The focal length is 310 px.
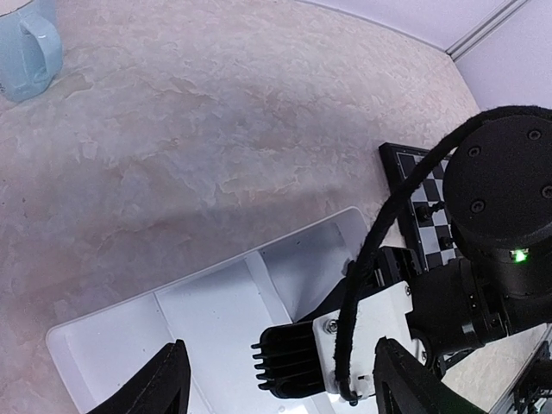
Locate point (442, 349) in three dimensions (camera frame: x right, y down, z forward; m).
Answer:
(0.096, 0.082, 0.145)

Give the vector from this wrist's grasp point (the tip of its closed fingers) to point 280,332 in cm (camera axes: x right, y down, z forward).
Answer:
(0.0, 0.5, 3.5)

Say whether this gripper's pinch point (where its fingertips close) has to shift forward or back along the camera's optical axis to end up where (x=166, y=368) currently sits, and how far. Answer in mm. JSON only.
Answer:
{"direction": "back", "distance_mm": 18}

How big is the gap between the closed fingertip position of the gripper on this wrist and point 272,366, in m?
0.034

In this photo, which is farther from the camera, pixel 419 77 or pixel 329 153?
pixel 419 77

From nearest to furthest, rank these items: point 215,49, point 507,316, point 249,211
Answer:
point 507,316
point 249,211
point 215,49

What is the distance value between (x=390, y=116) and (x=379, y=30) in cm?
23.2

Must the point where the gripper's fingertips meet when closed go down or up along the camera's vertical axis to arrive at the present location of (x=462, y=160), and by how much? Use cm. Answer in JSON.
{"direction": "up", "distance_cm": 6.9}

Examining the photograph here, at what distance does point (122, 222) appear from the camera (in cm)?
21.6

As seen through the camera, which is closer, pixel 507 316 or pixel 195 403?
pixel 507 316

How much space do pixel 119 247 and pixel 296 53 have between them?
1.027 ft

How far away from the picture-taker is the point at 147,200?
0.753 ft

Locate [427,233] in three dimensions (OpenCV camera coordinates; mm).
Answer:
(175, 30, 326)

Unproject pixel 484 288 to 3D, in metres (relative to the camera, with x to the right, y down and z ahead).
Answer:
(0.109, 0.043, 0.131)

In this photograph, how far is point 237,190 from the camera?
26.5 centimetres

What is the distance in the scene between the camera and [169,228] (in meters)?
0.230

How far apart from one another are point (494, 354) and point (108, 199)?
0.538 meters

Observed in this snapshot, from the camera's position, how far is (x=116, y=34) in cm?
26.4

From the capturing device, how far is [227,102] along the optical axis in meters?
0.292

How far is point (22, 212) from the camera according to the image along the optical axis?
18.1cm

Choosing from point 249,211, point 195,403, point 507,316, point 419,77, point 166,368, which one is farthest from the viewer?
point 419,77

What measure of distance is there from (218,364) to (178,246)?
9.7 centimetres

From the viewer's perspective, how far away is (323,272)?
27.0 centimetres

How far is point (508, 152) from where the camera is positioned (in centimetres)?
8.7

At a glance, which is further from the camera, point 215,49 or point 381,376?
point 215,49

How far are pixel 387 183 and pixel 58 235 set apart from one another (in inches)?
13.46

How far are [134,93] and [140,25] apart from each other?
0.347 ft
